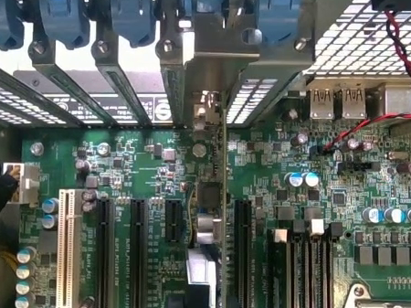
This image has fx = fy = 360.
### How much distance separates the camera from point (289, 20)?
10.2 cm.

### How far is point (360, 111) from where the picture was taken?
21.1 cm.

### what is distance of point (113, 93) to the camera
15.5 cm.

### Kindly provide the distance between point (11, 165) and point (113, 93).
8.5 cm.

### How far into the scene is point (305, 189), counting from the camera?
22.0 cm.

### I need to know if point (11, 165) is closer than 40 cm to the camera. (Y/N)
Y.

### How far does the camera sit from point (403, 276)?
21.7 cm.

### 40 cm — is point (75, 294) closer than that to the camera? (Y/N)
Y.

